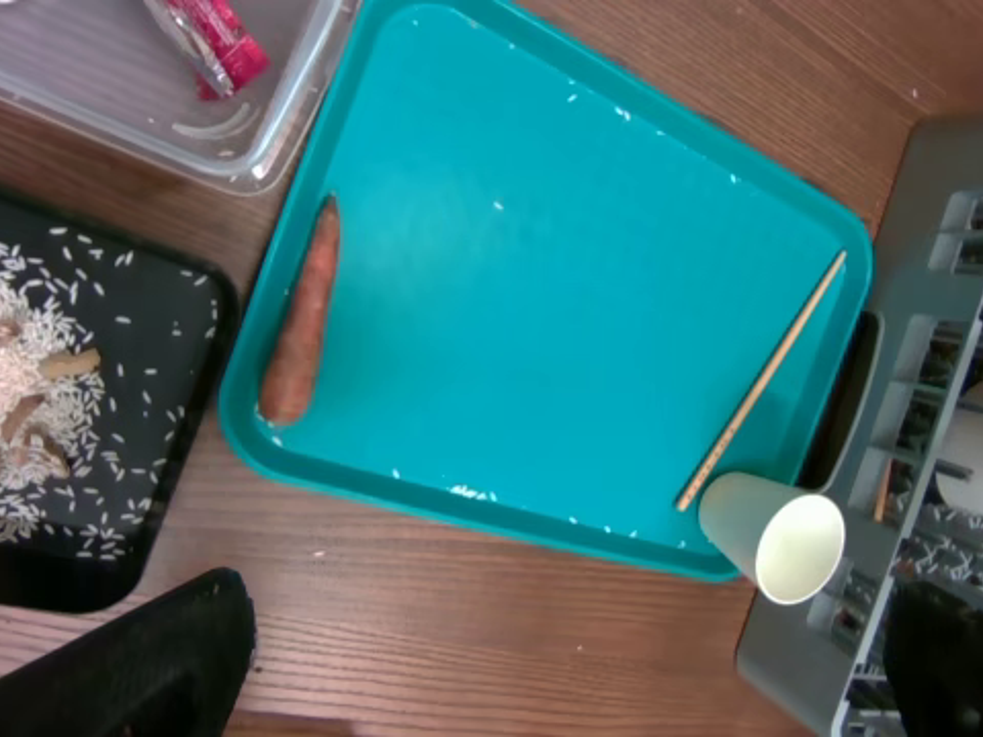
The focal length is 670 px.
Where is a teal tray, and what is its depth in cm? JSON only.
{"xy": [590, 252], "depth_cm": 44.0}
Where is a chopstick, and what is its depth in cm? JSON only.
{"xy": [826, 283], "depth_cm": 52.0}
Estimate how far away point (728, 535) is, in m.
0.469
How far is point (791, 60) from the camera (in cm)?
48.0
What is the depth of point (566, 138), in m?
0.419
